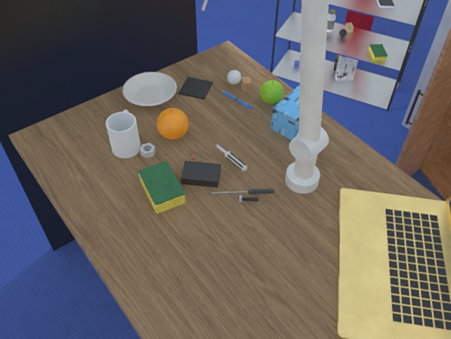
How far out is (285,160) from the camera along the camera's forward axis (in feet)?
3.841

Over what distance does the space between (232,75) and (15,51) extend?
1.961 ft

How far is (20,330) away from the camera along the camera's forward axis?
169.4 centimetres

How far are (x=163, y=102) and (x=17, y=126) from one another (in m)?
0.498

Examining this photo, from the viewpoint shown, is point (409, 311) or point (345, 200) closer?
point (409, 311)

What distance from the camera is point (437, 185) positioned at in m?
2.141

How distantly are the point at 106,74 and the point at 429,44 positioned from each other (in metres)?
2.140

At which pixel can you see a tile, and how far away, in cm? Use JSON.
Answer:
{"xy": [195, 87], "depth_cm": 134.7}

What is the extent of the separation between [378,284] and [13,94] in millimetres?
1103

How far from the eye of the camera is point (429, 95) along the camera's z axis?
168.6cm

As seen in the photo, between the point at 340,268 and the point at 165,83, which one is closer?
the point at 340,268

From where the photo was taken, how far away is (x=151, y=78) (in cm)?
136.0

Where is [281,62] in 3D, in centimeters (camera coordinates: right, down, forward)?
(32.1, -61.1, 274.3)

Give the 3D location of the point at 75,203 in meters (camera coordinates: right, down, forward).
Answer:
(-0.339, 0.075, 1.080)

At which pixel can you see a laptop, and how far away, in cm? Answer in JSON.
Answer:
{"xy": [393, 266], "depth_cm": 96.3}

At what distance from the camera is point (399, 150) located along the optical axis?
2.292 metres

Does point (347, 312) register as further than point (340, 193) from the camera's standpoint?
No

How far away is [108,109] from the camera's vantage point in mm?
1291

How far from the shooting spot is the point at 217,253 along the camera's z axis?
996mm
